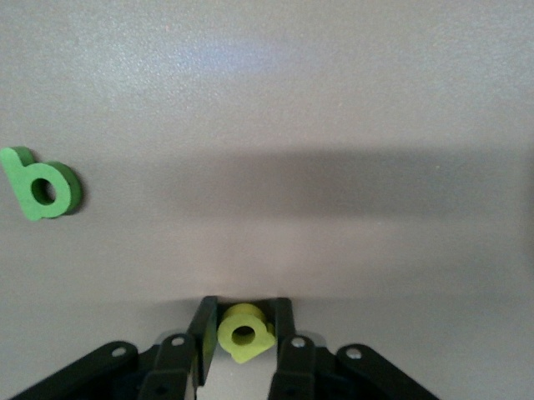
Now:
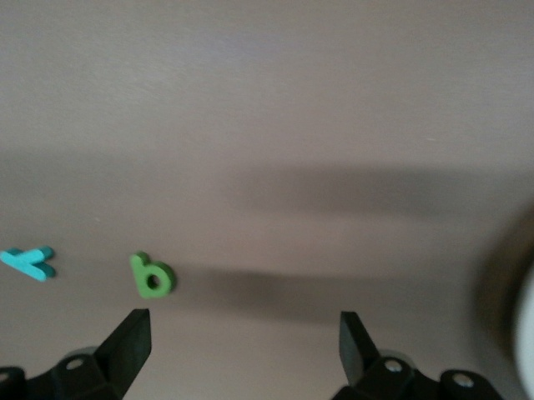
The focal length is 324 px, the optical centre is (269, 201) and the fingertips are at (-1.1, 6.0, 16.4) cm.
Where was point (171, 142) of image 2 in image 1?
out of view
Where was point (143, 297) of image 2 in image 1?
[30, 218]
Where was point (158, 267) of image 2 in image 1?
[49, 166]
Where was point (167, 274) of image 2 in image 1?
[65, 177]
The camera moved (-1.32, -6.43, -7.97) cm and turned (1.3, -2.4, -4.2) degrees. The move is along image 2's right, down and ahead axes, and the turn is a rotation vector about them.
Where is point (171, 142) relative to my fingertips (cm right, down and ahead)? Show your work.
In image 1: out of view, so can't triangulate
Depth by eye ≈ 20.7 cm
Right of the camera = (x - centre x) · depth / focal length = (171 - 269) · 20.7 / 324 = -6.3 cm
Down from the camera = (y - centre y) · depth / focal length = (142 - 201) · 20.7 / 324 = -3.8 cm
Offset = (right, down, depth) - fingertips = (-6.3, -3.8, 20.7) - (-1.1, 6.0, 16.4) = (-5.2, -9.8, 4.3) cm
If I closed now, would that point be between the fingertips? no
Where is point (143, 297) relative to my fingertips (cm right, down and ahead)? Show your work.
In image 1: (30, 218)
Lens distortion: small
Corrected for the turn = (30, 218) rotated by (-1.3, 2.4, 4.2) degrees = (49, 208)
Shift in x = 49 - 143 = -94 px
Pixels from centre = 49 - 269 = -220 px
Depth = (focal length · move right - pixels from centre · move ahead) / shift = (324 · (-1.32) - (-220) · (-7.97)) / (-94) = (-427.68 - 1753.4) / (-94) = -2181.08 / (-94) = 23.2 cm
Right of the camera = (x - centre x) · depth / focal length = (143 - 269) · 23.2 / 324 = -9.0 cm
Down from the camera = (y - centre y) · depth / focal length = (297 - 201) · 23.2 / 324 = 6.9 cm
Offset = (right, down, depth) - fingertips = (-9.0, 6.9, 23.2) - (-1.1, 6.0, 16.4) = (-7.9, 0.9, 6.8) cm
If I closed now, would that point be between the fingertips? no
